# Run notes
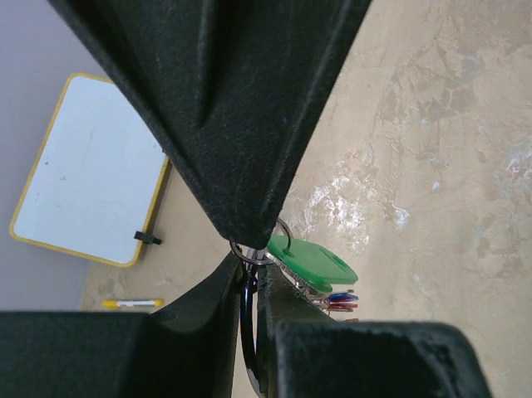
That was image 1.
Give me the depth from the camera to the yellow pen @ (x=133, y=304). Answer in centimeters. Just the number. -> 51.4
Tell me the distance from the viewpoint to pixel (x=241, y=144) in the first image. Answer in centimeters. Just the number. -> 7.0
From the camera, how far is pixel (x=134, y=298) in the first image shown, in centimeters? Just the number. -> 52.8
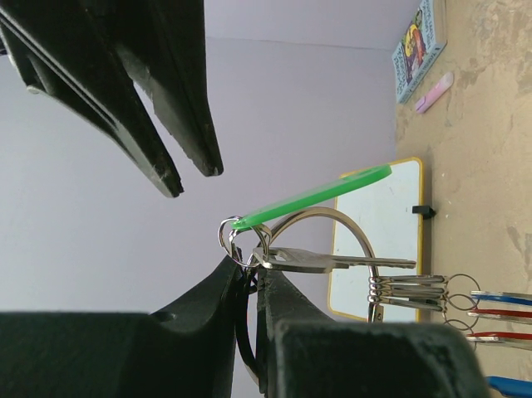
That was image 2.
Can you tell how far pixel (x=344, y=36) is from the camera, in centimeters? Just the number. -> 85.7
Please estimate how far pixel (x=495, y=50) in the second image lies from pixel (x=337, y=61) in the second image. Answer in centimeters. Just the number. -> 50.7
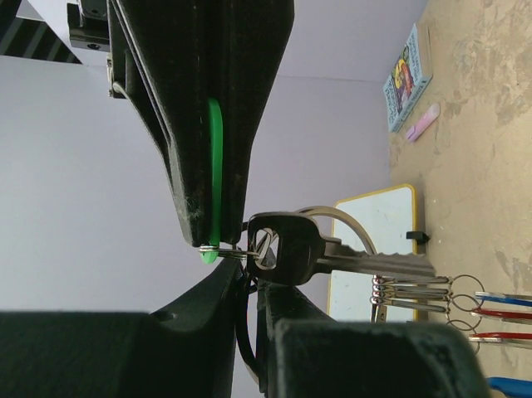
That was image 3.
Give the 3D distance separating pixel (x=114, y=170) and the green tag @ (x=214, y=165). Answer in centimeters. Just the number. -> 82.7
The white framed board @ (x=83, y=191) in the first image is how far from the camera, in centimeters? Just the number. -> 52.6
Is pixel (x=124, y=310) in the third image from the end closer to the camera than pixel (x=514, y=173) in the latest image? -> nope
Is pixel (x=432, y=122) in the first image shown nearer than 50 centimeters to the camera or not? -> yep
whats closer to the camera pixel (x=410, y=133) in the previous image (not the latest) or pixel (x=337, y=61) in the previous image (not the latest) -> pixel (x=410, y=133) in the previous image (not the latest)
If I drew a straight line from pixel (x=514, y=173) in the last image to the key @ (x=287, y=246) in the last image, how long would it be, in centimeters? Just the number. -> 36.7
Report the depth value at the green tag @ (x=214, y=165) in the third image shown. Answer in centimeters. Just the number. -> 8.5
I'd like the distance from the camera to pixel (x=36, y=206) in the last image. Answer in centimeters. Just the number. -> 78.5
